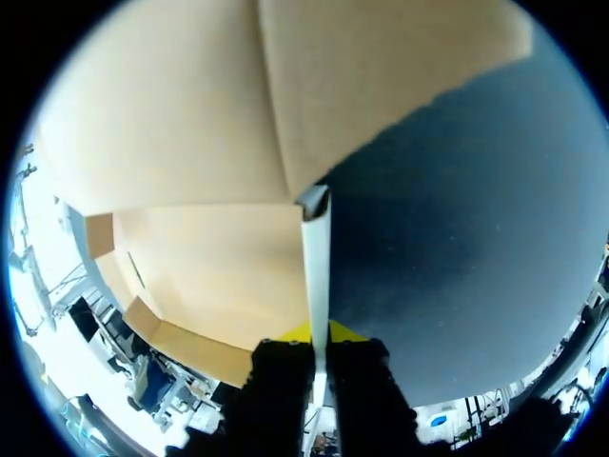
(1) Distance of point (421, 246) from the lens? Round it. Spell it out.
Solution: nine centimetres
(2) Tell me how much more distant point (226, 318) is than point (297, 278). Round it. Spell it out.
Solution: three centimetres
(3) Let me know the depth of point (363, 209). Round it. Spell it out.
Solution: nine centimetres
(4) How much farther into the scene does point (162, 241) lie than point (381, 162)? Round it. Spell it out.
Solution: three centimetres
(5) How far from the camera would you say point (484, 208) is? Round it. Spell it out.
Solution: eight centimetres
